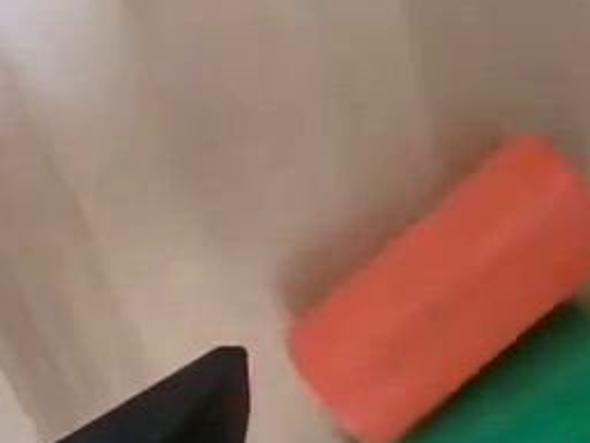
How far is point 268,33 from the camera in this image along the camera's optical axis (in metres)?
0.132

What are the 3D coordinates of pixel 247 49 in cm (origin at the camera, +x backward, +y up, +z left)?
(-13.2, 2.9, 0.8)

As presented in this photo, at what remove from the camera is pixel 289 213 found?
143 millimetres

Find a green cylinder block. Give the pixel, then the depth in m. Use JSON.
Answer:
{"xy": [496, 441], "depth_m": 0.137}

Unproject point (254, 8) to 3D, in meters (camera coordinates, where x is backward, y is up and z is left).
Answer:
(-0.130, 0.036, 0.006)

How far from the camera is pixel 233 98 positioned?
0.134 metres

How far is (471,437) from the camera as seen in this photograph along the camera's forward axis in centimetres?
13.9

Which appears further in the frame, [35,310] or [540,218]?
[35,310]

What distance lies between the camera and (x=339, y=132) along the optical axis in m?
0.139

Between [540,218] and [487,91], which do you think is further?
[487,91]

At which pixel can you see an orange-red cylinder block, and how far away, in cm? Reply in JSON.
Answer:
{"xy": [455, 291], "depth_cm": 12.3}

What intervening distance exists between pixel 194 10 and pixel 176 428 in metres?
0.075

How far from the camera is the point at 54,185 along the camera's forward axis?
135mm

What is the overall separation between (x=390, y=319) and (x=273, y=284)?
0.030m

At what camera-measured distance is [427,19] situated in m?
0.134

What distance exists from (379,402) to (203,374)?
40 millimetres

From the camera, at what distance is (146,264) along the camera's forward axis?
14.2cm

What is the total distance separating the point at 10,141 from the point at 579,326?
0.108 meters
